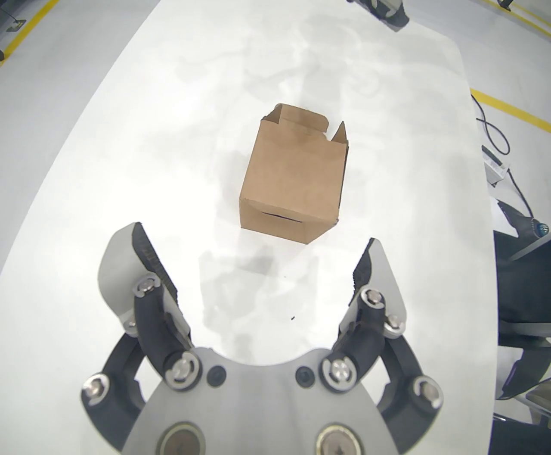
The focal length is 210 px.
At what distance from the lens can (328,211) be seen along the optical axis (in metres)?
0.166

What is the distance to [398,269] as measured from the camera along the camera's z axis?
24.5 cm

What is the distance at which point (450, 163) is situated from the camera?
11.89 inches

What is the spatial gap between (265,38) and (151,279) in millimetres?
414

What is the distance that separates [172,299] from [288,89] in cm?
32.7

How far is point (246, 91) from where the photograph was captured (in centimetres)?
28.9

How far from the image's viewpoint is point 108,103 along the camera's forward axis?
0.261 meters

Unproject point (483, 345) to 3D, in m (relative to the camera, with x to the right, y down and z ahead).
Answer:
(0.275, 0.142, 0.232)

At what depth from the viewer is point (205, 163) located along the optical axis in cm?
25.3

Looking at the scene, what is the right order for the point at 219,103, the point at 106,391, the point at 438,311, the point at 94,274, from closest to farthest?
the point at 106,391, the point at 94,274, the point at 438,311, the point at 219,103

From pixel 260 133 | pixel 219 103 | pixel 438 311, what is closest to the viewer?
pixel 260 133

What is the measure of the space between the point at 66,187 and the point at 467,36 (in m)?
2.671

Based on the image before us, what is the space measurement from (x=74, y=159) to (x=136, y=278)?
0.256 meters

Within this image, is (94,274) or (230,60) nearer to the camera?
(94,274)

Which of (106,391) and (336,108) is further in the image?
(336,108)

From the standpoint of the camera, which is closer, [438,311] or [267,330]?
[267,330]

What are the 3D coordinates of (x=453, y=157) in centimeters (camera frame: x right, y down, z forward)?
(29.8, -11.7, 30.6)

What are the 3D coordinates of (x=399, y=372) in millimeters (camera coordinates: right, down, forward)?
(49, 50, 70)

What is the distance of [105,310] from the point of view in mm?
197

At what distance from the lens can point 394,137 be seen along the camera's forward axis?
11.84 inches

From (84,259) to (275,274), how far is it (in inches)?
7.95

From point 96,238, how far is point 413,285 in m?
0.366

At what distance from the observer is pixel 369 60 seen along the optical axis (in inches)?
13.36
